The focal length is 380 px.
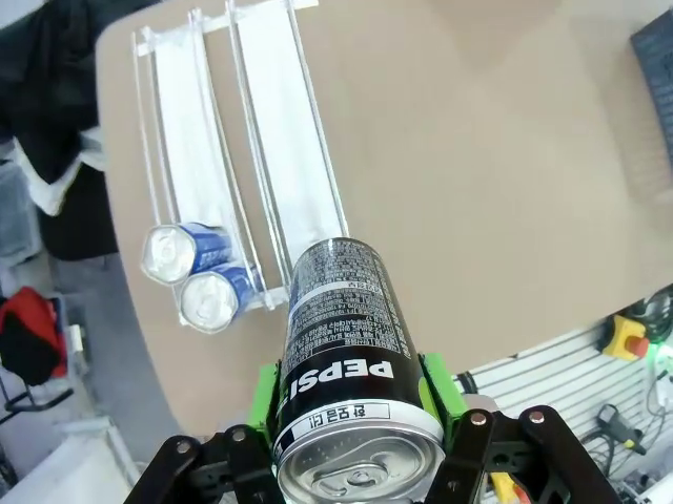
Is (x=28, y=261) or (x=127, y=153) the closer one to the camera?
(x=127, y=153)

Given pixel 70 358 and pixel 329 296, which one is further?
pixel 70 358

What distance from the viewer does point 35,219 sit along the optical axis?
1.13 m

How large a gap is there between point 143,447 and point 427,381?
171.2 centimetres

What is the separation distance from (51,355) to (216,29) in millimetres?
1310

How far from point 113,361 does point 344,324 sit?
1.57 meters

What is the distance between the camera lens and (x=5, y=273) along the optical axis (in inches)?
50.54

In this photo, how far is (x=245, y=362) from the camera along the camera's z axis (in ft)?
1.48

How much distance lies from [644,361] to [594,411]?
16.6 centimetres

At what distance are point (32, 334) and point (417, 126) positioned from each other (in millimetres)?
1422

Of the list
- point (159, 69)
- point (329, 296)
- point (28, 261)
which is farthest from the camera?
point (28, 261)

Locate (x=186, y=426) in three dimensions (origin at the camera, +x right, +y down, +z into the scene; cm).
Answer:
(-20.3, 22.8, 45.4)

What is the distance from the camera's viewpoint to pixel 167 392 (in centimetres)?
44.8

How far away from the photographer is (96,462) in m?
1.21

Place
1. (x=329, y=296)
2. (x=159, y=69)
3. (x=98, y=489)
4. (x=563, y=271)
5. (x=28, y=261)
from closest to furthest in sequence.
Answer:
(x=329, y=296), (x=159, y=69), (x=563, y=271), (x=98, y=489), (x=28, y=261)

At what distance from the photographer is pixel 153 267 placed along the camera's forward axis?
0.30 meters

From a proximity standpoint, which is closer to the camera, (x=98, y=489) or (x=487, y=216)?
(x=487, y=216)

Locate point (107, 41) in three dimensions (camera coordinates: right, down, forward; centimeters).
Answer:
(-32.5, -30.8, 41.0)

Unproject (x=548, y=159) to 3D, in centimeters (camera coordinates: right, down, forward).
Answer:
(28.5, -13.4, 45.1)

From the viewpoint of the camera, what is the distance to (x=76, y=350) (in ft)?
3.96

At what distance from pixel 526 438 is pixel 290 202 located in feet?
1.24

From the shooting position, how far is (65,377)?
115.1cm

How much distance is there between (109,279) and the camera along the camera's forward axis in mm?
1323
